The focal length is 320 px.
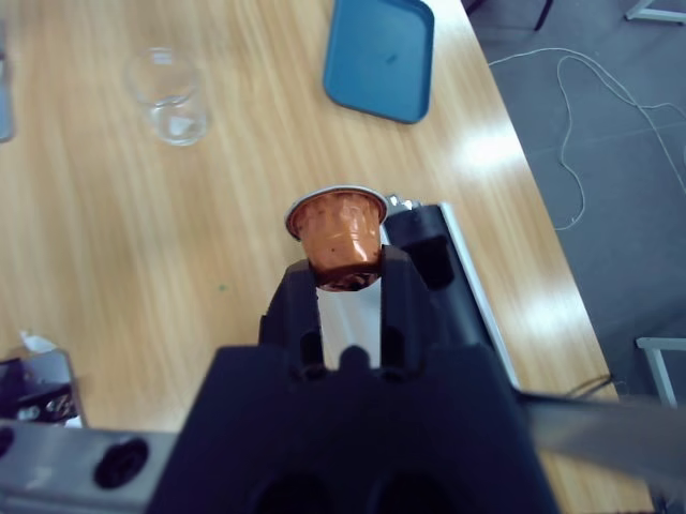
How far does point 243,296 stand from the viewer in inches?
15.49

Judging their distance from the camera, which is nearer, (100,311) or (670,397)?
(100,311)

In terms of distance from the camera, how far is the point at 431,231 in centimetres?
22.7

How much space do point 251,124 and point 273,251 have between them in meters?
0.180

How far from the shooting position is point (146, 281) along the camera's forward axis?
0.369 m

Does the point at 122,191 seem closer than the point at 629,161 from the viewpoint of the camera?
Yes

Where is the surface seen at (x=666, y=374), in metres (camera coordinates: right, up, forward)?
(1.455, -0.473, 1.429)

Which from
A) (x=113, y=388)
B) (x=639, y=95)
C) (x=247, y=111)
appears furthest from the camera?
(x=639, y=95)

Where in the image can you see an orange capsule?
[338, 237]

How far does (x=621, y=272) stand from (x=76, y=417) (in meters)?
2.035

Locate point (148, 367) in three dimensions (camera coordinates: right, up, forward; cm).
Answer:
(-22.7, -10.7, 35.4)

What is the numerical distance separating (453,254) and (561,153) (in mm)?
1776

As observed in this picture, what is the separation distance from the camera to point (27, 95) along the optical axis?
1.217 ft

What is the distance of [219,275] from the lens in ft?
1.281

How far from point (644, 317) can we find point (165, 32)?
210.7 centimetres

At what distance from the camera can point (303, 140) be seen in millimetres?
451

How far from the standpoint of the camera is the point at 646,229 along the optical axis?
165.2 centimetres

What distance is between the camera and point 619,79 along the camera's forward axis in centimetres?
181.1
